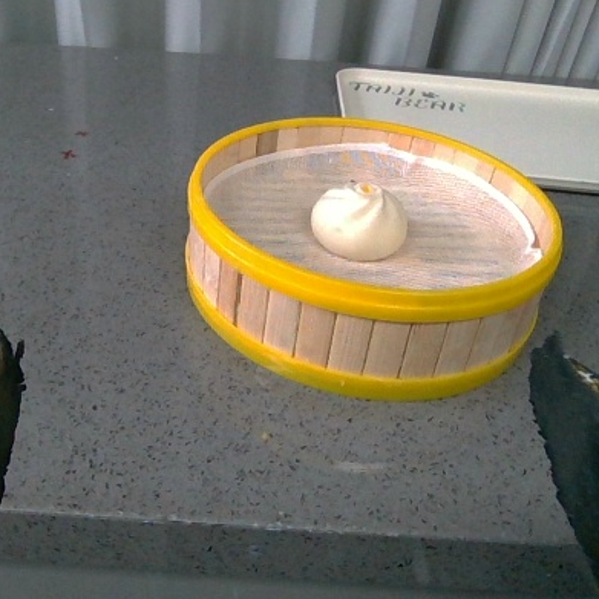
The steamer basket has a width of 18.8 cm.
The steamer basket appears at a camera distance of 29.2 cm.
